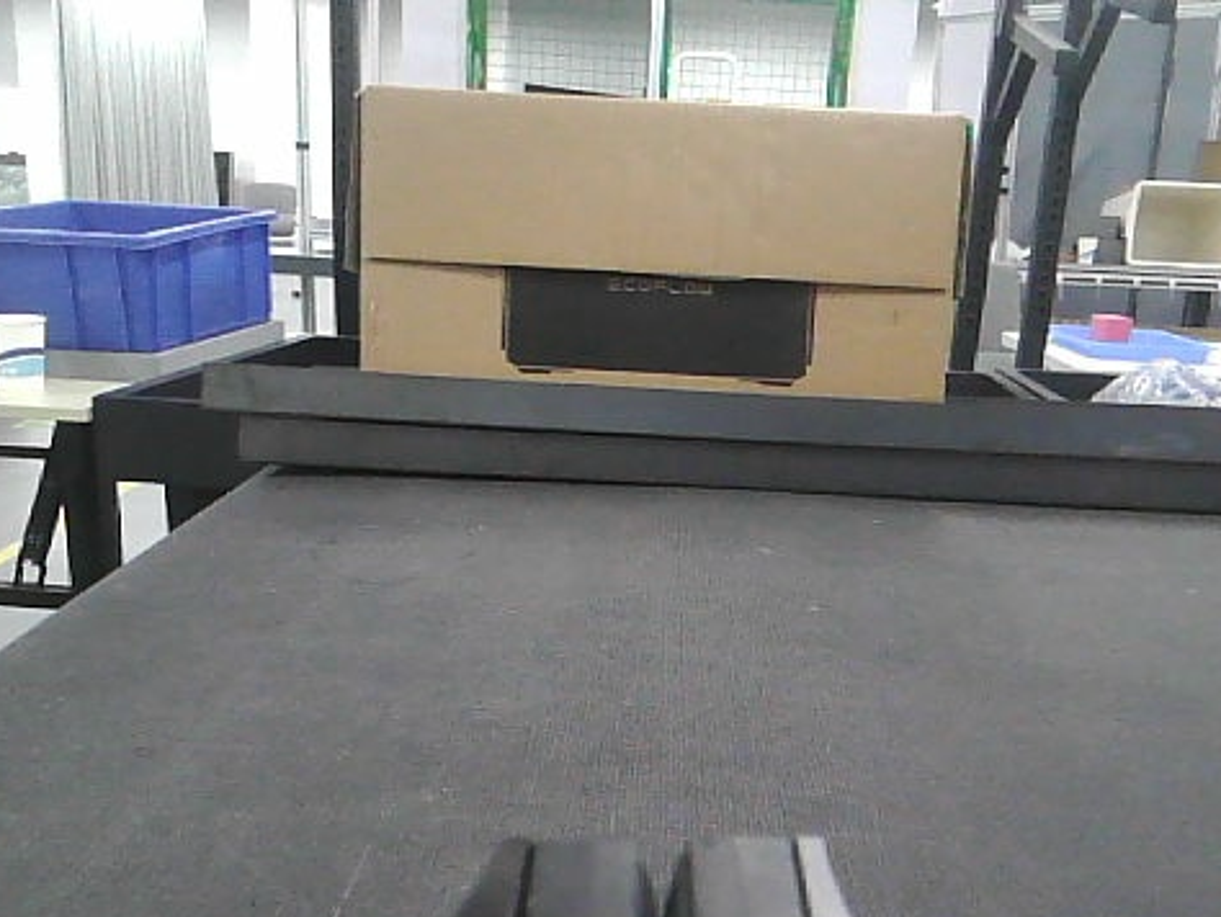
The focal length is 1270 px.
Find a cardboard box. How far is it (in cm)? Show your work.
Location: (611, 243)
Edge pixels: (362, 229), (957, 259)
Size in the image = √((957 − 362)² + (259 − 229)²) = 596 px
Actual size ≈ 44.3 cm
Depth = focal length × actual size / size in the image = 1270 × 44.3 / 596 = 94.4 cm
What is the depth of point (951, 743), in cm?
55.9
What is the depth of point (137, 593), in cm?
71.1
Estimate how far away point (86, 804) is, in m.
0.478
